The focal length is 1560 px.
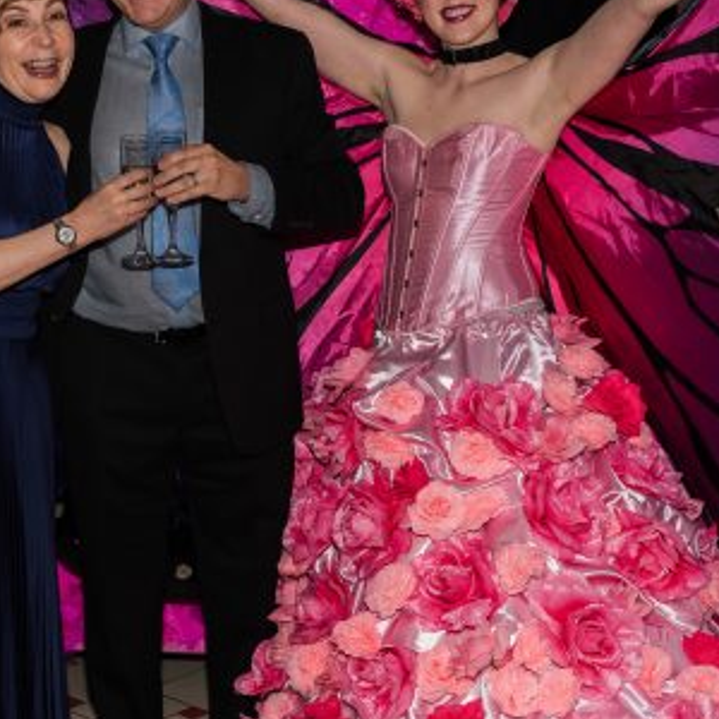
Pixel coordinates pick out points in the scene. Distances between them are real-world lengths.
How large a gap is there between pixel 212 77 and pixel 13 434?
64 cm

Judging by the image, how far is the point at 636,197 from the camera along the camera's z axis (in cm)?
258

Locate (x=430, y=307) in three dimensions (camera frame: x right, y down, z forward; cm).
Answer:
(12, -9, 260)

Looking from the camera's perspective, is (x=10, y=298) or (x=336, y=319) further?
(x=336, y=319)

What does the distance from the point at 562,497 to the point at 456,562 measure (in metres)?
0.19

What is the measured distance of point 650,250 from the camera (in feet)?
8.49

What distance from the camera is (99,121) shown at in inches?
97.9

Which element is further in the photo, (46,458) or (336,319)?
(336,319)

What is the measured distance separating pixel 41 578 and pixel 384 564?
21.3 inches

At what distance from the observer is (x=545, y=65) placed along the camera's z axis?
8.28 feet

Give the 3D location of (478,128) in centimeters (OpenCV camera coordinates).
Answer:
(19, -38, 253)

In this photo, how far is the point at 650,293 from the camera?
2.61 meters

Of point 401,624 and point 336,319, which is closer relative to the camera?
point 401,624

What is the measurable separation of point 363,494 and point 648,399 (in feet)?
1.74

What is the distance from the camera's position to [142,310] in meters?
2.46

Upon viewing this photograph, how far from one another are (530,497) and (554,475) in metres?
0.05

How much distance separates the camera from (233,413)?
248 cm

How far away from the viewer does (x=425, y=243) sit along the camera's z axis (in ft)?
8.54

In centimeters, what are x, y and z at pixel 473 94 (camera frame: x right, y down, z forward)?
(19, -44, 259)

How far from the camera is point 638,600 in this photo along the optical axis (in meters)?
2.44

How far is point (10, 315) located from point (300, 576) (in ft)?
2.16
